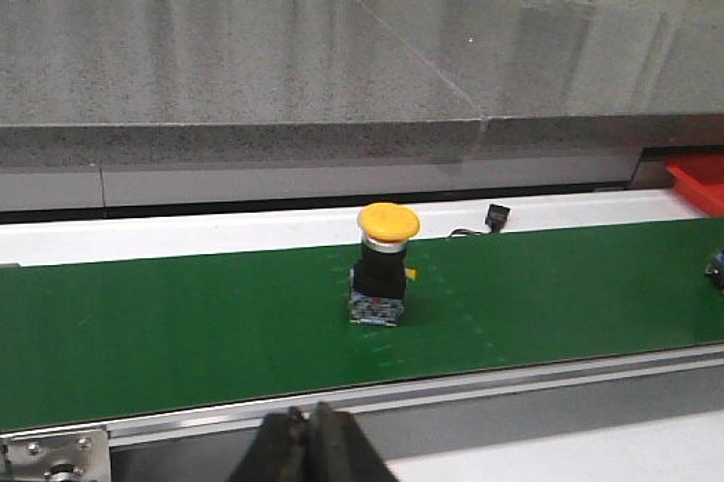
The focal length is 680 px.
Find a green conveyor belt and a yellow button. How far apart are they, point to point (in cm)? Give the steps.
Green conveyor belt: at (8, 348), depth ≈ 39.9 cm
Yellow button: at (390, 221), depth ≈ 41.2 cm
Offset across the image ≈ 23.8 cm
Depth offset = 41.2 - 39.9 = 1.3 cm
Distance = √(offset across the image² + depth offset²) = √(23.8² + 1.3²) = 23.8 cm
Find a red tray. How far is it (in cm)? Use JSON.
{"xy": [712, 180], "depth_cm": 80.2}
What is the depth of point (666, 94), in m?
0.776
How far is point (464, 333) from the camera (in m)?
0.443
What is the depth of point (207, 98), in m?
0.657
